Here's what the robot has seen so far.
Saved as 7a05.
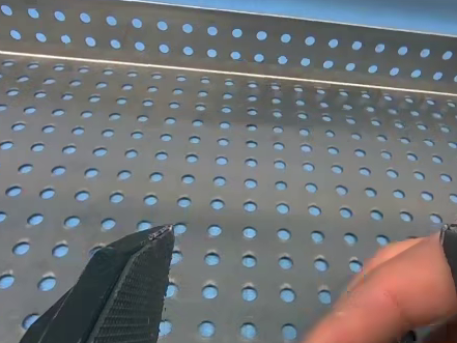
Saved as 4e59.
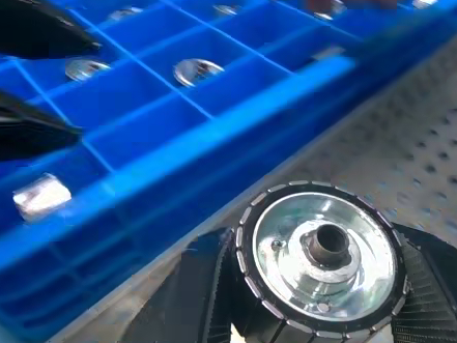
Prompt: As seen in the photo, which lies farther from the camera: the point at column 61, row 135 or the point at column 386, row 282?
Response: point at column 61, row 135

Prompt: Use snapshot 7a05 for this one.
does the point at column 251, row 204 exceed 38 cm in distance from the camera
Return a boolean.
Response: False

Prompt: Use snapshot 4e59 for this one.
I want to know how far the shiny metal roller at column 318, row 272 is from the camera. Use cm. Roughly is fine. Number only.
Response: 8

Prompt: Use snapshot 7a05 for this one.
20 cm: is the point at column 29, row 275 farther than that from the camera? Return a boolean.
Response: False

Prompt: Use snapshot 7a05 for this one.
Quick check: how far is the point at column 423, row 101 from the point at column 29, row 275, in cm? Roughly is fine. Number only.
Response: 25

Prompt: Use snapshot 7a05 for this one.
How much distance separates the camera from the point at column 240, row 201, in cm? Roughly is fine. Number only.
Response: 20

